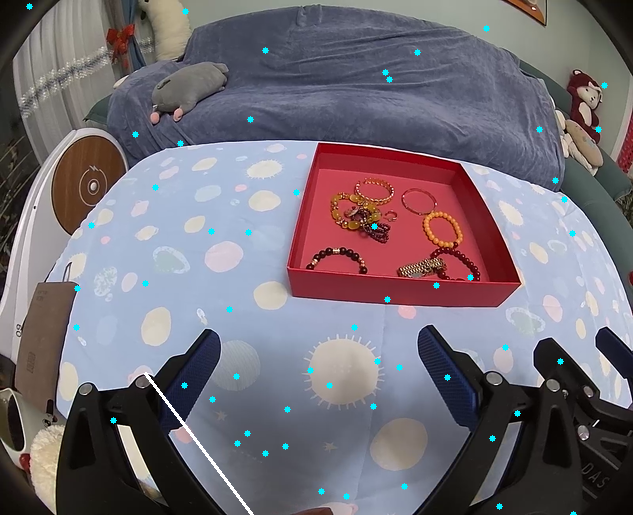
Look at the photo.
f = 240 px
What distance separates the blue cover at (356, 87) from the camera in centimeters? ~90.2 cm
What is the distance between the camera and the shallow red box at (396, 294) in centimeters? ~21.7 cm
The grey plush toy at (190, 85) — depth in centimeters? ~77.0 cm
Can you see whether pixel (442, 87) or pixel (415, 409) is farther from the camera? pixel (442, 87)
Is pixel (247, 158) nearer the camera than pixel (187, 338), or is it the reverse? pixel (187, 338)
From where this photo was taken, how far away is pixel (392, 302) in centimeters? ~22.8 cm
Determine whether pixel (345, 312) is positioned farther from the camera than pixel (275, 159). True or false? false
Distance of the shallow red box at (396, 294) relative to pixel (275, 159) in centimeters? ~32.6 cm
